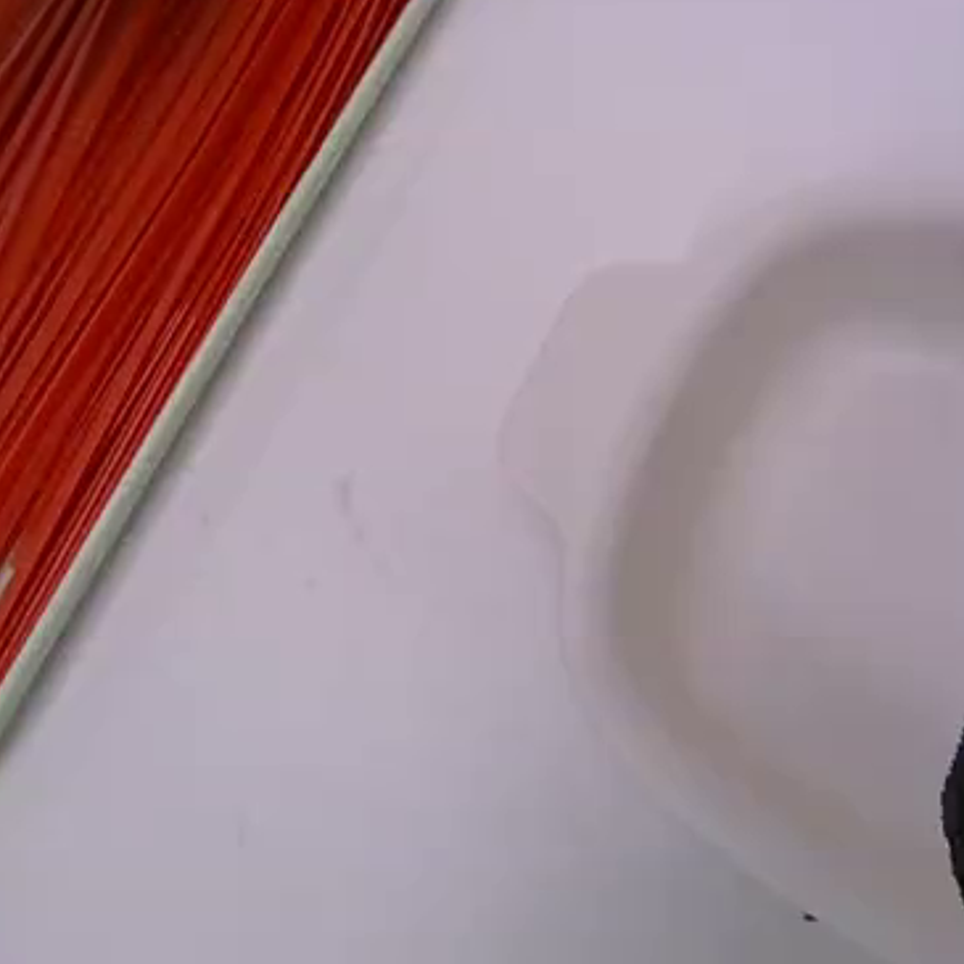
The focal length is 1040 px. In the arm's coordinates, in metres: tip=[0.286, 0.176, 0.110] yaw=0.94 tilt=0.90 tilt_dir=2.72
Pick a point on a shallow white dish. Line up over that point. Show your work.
Shallow white dish: pixel (886, 468)
Going straight down, the gripper lands at: (643, 822)
Gap right in the picture ≈ 0.062 m
Gap up in the picture ≈ 0.073 m
Picture right, in the arm's axes = (cos(yaw), sin(yaw)) = (cos(0.94), sin(0.94)) = (0.590, 0.808)
Picture up, in the arm's axes = (-sin(yaw), cos(yaw)) = (-0.808, 0.590)
Move = gap right × picture right + gap up × picture up = 0.062 × (0.590, 0.808) + 0.073 × (-0.808, 0.590) = (-0.022, 0.093) m
New position = tip + move = (0.286, 0.176) + (-0.022, 0.093) = (0.264, 0.269) m
Length of the move = √((-0.022)² + 0.093²) = 0.096 m
Already lined up (within 0.02 m)? 0.096 ≥ 0.02, so no
